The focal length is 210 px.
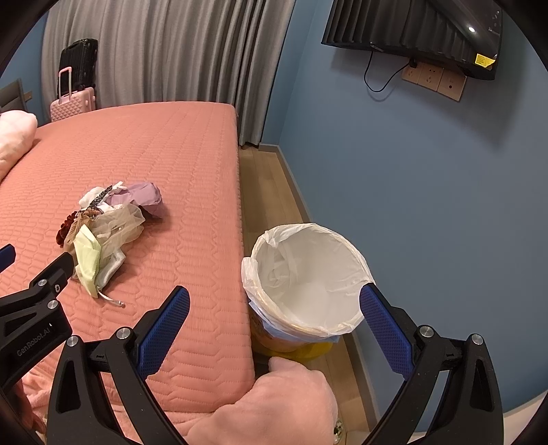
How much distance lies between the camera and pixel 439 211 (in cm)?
44.4

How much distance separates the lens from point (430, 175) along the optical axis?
0.465 meters

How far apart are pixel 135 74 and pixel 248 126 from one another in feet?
3.697

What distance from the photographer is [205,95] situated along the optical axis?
136.6 cm

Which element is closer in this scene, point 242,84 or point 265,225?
point 265,225

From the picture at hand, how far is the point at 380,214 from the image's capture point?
681mm

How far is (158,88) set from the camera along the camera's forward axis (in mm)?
1240

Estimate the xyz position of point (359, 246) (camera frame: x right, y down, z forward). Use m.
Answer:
(0.338, 0.067, 0.795)

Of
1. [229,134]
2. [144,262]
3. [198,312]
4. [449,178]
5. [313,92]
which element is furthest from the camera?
[313,92]

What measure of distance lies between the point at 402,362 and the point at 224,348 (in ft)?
0.899

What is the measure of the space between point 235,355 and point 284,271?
0.295 meters

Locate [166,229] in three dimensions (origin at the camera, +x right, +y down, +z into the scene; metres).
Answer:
(-0.213, 0.000, 0.383)

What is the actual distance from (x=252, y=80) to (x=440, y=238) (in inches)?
64.69

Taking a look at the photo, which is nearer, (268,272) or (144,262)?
(144,262)

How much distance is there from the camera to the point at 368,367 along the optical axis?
2.155 feet

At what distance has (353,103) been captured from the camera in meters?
0.773

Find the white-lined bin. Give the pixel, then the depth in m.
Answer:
[304,273], 0.556 m

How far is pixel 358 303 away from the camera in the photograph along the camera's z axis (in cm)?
38.8
